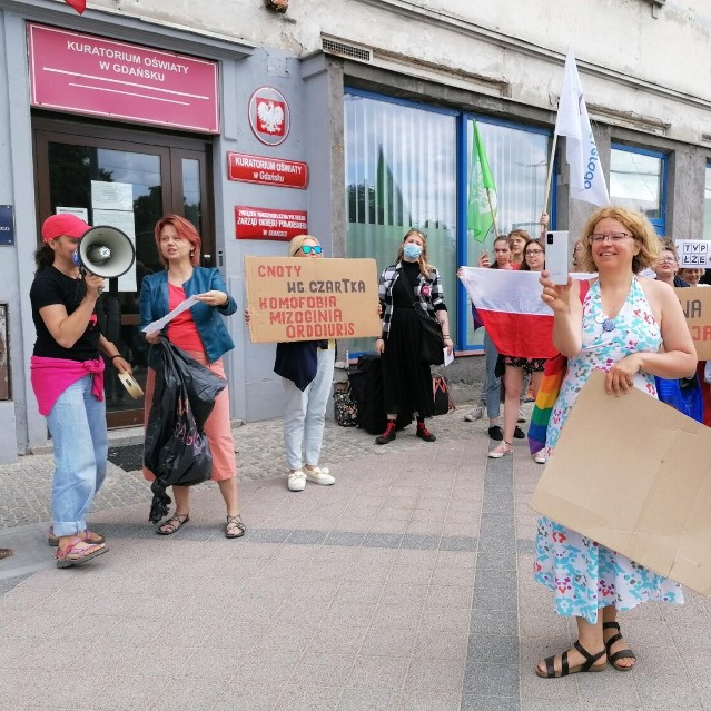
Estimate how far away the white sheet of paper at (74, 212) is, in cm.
619.1
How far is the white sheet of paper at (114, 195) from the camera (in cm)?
639.8
